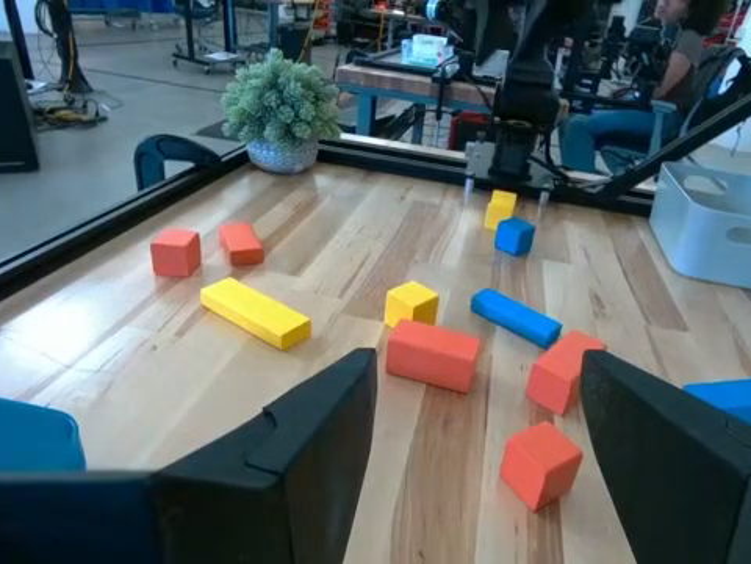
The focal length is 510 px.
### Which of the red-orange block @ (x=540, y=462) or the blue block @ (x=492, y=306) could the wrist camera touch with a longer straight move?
the blue block

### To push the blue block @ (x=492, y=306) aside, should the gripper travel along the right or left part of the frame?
right

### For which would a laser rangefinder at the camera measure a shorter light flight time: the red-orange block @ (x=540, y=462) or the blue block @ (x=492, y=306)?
the red-orange block

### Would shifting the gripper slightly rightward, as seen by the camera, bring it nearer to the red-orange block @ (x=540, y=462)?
yes

